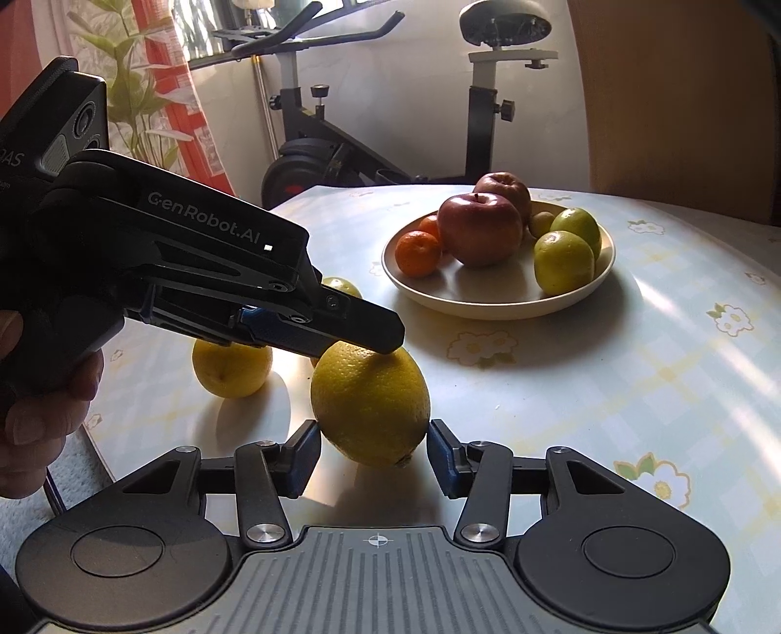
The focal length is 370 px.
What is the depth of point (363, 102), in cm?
109.7
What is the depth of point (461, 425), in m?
0.182
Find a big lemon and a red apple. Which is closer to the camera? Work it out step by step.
Big lemon: pixel (370, 399), depth ≈ 11.8 cm
Red apple: pixel (481, 227), depth ≈ 25.2 cm
Comparison: 11.8 < 25.2
Answer: big lemon
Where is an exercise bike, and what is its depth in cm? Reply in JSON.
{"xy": [318, 152], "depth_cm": 97.9}
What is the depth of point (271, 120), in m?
1.256
